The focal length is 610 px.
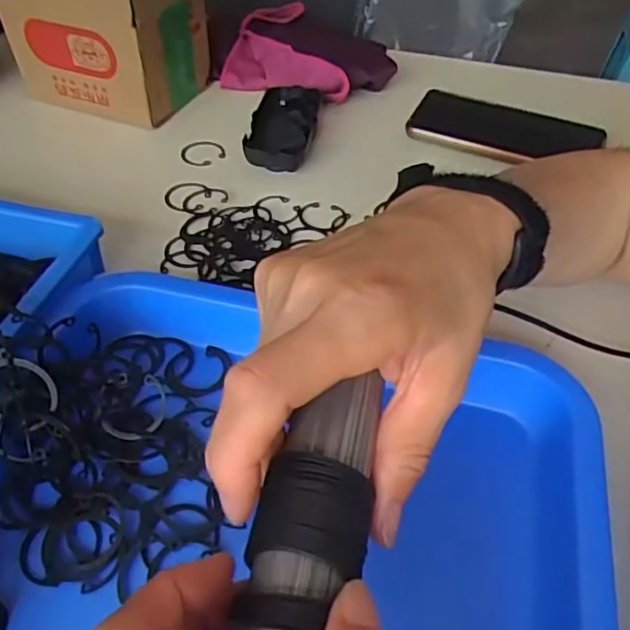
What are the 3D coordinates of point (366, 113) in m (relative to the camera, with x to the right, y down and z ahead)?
(0.049, -0.193, 0.588)

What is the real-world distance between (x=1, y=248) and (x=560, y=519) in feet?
1.252

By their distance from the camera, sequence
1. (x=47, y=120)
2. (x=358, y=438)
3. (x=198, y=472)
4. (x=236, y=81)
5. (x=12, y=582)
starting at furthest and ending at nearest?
1. (x=236, y=81)
2. (x=47, y=120)
3. (x=198, y=472)
4. (x=12, y=582)
5. (x=358, y=438)

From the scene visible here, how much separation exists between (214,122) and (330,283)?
0.421m

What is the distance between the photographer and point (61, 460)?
312mm

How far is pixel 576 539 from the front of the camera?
27.9 cm

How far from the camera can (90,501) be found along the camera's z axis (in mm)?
298

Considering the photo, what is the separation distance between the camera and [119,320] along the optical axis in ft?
1.223

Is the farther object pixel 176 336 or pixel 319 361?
pixel 176 336

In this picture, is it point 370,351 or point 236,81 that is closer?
point 370,351

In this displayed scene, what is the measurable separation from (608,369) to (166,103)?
0.430 m

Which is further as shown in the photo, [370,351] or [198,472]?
[198,472]

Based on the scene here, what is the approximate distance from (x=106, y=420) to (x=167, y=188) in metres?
0.225

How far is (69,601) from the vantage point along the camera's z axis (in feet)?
0.887

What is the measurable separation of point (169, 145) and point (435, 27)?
44.9 cm

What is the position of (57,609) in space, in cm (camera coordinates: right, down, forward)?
(-11.3, 12.9, 26.9)

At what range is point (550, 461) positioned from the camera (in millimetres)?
297

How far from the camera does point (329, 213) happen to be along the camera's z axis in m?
0.474

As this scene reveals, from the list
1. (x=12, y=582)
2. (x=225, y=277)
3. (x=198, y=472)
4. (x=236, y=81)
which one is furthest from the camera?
(x=236, y=81)

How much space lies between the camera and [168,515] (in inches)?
11.74

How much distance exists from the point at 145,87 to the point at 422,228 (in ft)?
1.325

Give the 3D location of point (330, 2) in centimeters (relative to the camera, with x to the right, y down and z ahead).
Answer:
(2.2, -44.9, 88.1)

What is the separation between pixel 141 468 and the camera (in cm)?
31.1
